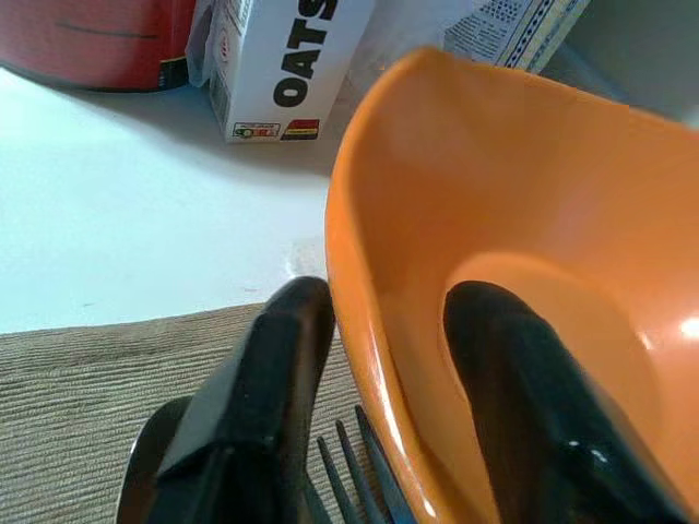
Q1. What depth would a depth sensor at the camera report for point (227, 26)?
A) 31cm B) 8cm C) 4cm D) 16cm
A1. D

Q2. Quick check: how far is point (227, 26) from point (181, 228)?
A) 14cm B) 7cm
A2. B

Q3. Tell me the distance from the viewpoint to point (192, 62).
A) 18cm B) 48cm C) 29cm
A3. A

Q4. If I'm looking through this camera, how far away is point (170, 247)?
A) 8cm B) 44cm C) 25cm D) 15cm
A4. D

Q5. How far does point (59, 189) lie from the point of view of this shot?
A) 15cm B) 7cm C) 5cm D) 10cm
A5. A

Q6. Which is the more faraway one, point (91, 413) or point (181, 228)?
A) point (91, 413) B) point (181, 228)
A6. B

